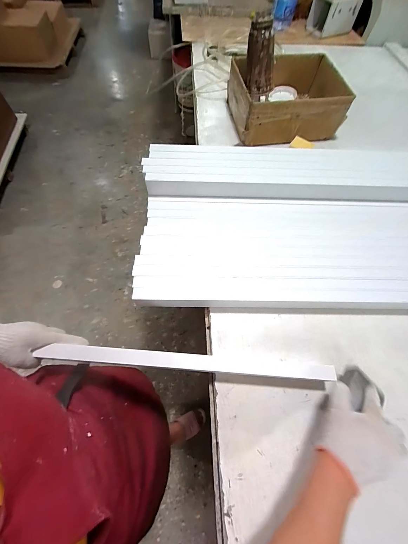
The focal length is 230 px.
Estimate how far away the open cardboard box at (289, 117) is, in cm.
74.4
